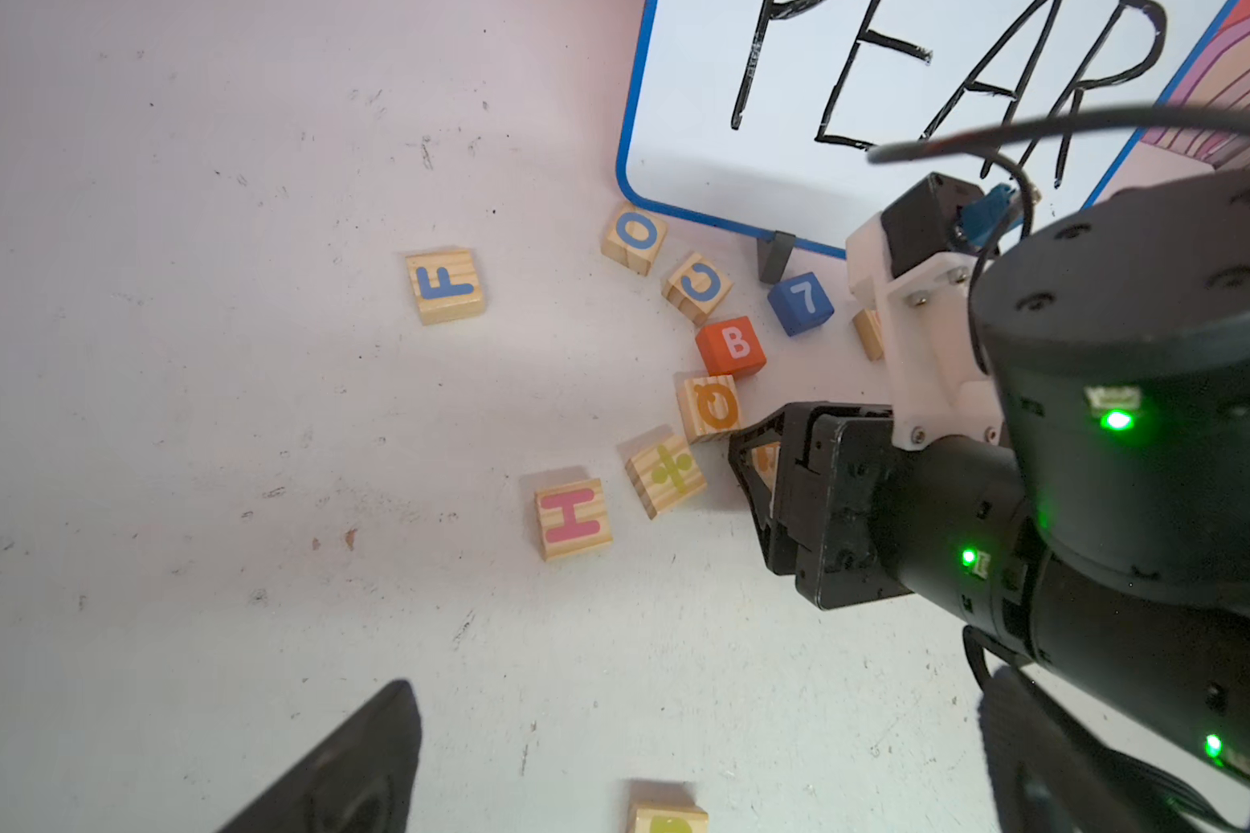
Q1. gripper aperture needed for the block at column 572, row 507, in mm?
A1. 30 mm

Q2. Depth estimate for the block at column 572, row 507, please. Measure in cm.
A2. 24.1 cm

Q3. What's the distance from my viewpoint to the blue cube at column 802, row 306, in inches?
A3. 12.8 in

